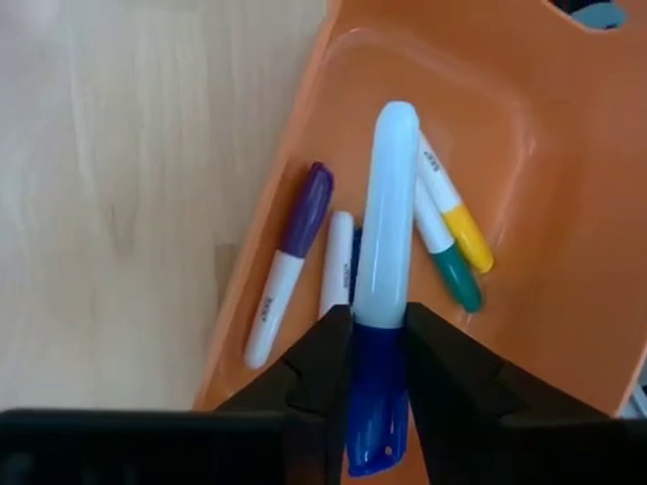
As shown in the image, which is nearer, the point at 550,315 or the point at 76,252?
the point at 76,252

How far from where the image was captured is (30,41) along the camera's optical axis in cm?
14.3

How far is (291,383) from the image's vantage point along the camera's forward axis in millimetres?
65

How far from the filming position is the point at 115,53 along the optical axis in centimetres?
15.2

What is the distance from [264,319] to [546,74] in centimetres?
15.1

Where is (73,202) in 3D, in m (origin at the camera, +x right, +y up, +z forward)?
(-0.090, 0.014, 0.156)

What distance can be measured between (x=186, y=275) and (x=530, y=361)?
147 mm

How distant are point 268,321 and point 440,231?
0.268 ft

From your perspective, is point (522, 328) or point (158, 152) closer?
point (158, 152)

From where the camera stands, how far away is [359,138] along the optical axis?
0.183m

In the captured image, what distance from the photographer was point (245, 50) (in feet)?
0.547

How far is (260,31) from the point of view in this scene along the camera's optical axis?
0.548 ft

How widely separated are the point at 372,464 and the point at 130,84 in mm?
145

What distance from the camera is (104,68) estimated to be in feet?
0.498

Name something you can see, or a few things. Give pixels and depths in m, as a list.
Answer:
- purple-tipped marker [289,264]: 0.175 m
- blue-capped white marker [375,297]: 0.095 m

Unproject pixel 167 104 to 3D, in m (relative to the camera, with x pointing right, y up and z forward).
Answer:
(-0.057, 0.051, 0.161)

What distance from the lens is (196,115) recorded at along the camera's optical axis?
165mm

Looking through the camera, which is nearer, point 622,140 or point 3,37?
point 3,37
